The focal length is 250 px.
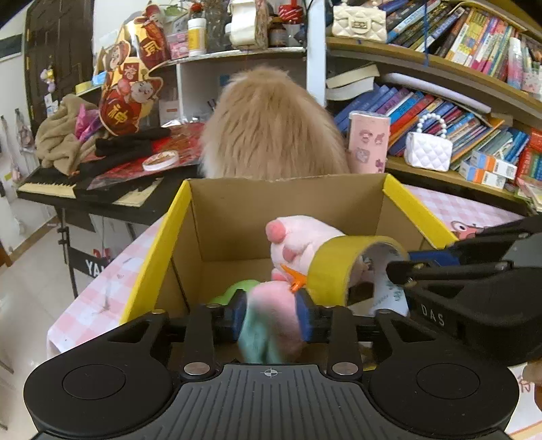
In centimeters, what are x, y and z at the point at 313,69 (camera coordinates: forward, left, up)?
(47.2, -9.0, 36.3)

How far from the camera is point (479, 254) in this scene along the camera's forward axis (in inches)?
5.23

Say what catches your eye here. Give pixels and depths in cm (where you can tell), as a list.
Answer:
- cardboard box (284, 203): 28.1 cm
- teal clip (256, 338)

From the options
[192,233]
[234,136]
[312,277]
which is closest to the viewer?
[312,277]

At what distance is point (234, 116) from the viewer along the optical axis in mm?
352

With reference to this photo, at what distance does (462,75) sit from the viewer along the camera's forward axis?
1.351 ft

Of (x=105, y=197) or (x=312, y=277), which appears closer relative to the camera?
(x=312, y=277)

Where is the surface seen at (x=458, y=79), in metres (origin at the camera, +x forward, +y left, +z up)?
(0.437, -0.493, 0.409)

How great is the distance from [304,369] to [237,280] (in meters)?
0.244

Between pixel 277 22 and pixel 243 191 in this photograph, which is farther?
pixel 277 22

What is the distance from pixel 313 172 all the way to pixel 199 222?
0.180 m

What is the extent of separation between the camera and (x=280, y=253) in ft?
0.823

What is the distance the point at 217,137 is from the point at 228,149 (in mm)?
27

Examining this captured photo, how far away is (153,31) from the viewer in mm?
521

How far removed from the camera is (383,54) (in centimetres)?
45.4

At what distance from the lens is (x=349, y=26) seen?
0.394 meters

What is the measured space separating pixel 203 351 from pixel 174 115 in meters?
0.837

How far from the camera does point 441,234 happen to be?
0.182 meters
